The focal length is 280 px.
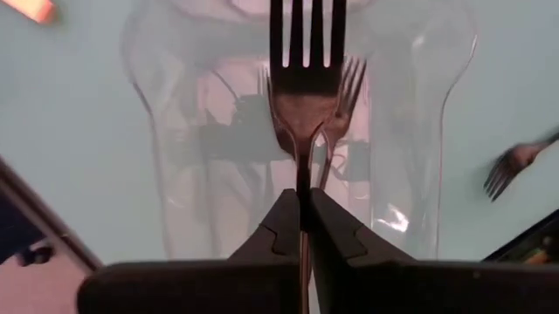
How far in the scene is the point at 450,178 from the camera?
0.868ft

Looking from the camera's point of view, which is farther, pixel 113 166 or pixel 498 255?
pixel 498 255

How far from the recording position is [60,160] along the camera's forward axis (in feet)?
0.787

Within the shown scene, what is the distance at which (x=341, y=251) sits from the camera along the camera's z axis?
6.2 cm

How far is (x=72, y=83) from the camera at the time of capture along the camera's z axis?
230 mm

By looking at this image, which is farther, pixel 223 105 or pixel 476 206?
pixel 476 206

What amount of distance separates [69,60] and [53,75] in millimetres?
18

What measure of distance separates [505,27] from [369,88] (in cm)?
12.9

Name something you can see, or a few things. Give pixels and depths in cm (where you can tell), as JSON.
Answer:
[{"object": "clear plastic tray", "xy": [175, 131]}, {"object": "dark metal fork", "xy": [305, 83], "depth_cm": 10.0}]

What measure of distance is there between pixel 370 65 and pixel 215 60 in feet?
0.431

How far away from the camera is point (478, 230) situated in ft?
0.900

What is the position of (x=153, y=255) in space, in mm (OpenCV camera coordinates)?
(-115, 90, 260)

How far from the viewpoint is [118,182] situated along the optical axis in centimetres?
24.6

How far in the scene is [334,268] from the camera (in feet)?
0.226

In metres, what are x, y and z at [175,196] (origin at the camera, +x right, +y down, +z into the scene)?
(-0.091, 0.035, 0.251)

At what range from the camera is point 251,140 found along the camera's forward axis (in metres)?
0.246

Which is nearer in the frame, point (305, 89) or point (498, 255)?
point (305, 89)

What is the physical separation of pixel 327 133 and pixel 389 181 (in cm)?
7.5
